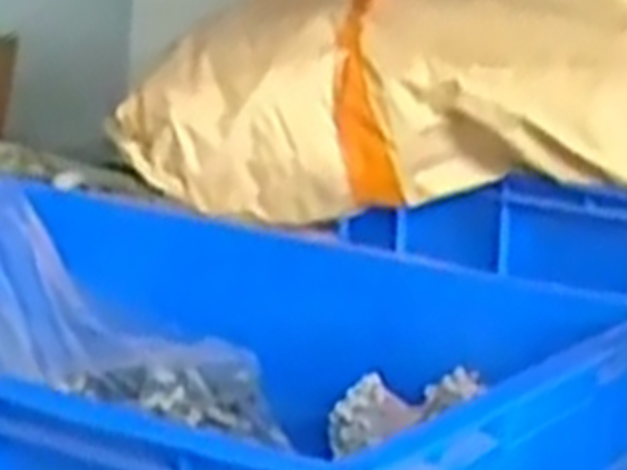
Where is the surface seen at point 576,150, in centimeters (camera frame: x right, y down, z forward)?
(23.7, -7.7, 138.1)

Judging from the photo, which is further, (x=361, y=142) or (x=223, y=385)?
(x=361, y=142)

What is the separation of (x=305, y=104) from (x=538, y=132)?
0.21 meters

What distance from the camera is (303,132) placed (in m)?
1.36

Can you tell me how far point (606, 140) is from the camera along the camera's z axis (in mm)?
1373

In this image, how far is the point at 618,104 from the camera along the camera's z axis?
4.481ft

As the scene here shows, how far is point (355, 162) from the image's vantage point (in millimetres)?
1368

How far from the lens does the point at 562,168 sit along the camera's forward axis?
1.39 metres

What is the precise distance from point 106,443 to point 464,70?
73.6 centimetres

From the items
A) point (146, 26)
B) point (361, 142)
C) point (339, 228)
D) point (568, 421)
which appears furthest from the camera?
point (146, 26)

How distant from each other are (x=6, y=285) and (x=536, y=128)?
1.896 feet

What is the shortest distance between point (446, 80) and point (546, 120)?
0.11 meters

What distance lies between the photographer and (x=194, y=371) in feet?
3.19

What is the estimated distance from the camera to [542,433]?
30.90 inches

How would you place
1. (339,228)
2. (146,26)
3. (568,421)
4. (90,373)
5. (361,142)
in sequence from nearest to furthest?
1. (568,421)
2. (90,373)
3. (361,142)
4. (339,228)
5. (146,26)

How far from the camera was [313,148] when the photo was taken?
53.77 inches

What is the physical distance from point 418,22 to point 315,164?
0.509 feet

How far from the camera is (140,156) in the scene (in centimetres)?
135.8

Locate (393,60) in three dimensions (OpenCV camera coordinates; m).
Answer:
(0.071, -0.154, 1.364)

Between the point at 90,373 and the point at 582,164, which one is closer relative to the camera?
the point at 90,373

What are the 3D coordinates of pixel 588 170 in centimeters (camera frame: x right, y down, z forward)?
(24.8, -5.9, 137.7)

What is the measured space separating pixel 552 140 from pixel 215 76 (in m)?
0.30

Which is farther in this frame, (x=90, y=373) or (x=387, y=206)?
(x=387, y=206)
